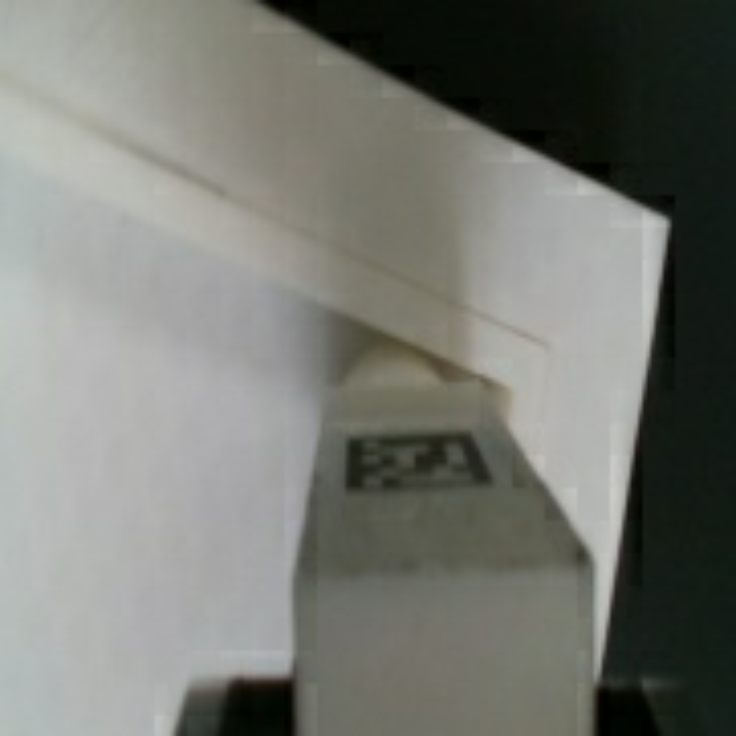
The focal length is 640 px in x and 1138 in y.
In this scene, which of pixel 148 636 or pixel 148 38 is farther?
pixel 148 636

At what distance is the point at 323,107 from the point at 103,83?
4.1 cm

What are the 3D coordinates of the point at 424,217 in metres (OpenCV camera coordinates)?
(0.011, -0.017, 0.128)

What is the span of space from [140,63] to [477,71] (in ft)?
0.249

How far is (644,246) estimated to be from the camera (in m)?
0.130

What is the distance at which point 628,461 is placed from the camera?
5.18 inches

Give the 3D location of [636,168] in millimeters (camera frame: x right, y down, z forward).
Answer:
(66, -28, 157)

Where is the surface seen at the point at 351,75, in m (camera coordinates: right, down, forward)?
(-0.003, -0.032, 0.125)

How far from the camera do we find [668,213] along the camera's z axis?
0.158 m

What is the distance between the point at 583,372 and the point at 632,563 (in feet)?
0.162

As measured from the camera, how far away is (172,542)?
0.158 m

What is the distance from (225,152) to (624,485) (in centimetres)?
8.9

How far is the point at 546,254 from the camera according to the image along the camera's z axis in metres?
0.129

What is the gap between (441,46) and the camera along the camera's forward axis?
15.3cm

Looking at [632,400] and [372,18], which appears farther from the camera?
[372,18]

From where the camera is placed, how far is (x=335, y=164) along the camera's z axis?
12.6cm

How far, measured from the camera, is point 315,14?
151 millimetres

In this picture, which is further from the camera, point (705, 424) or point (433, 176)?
point (705, 424)

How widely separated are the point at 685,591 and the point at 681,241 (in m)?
0.051

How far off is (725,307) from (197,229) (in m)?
0.128

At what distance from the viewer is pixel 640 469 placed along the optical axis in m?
0.162
